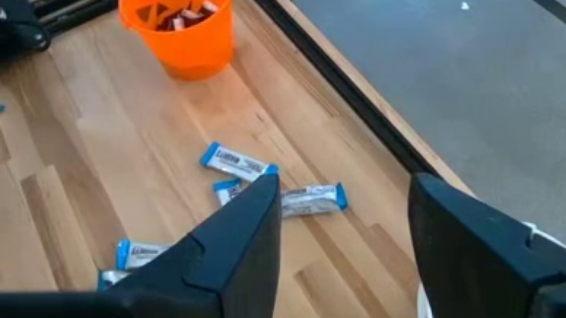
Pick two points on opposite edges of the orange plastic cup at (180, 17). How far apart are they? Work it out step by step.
Real size ≈ 14.1 cm
Opposite edges: (120, 17), (231, 17)
Size in the image = 231 − 120 = 111 px
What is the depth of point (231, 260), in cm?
6.6
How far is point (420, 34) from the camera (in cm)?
185.9
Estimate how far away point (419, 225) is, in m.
0.097
